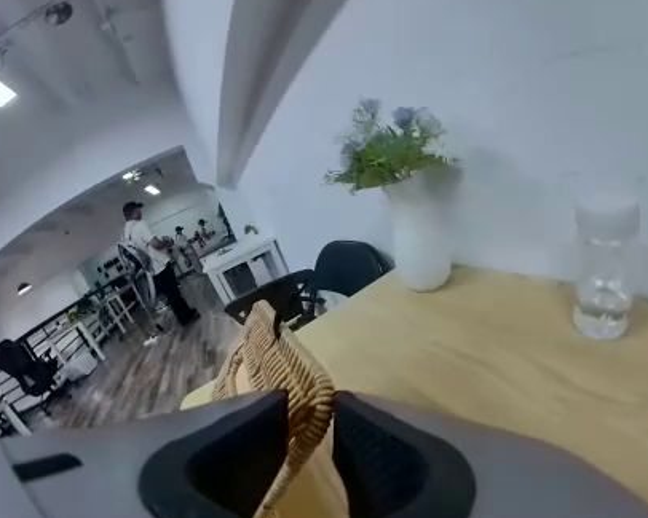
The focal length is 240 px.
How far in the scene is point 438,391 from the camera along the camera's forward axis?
23.1cm

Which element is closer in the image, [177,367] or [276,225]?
[276,225]

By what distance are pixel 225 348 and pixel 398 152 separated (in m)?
2.18

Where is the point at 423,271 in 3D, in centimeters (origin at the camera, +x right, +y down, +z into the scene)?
(17.6, 2.1, 40.8)

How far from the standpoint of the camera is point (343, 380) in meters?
0.30

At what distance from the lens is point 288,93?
0.72 m

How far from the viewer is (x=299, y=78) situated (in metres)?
0.63

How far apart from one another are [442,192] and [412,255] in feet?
0.46

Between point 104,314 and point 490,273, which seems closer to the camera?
point 490,273

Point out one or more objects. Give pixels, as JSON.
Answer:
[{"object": "lid", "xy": [286, 517]}]

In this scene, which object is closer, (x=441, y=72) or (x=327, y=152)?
(x=441, y=72)

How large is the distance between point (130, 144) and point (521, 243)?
3507 mm

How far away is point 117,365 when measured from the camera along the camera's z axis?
2.36 metres

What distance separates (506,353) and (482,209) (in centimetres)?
24.0

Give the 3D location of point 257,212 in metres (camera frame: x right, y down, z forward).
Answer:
(-0.559, -0.398, 1.988)

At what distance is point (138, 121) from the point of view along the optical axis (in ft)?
7.36

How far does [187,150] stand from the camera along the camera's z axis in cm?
254.8

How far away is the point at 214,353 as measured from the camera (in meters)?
1.97
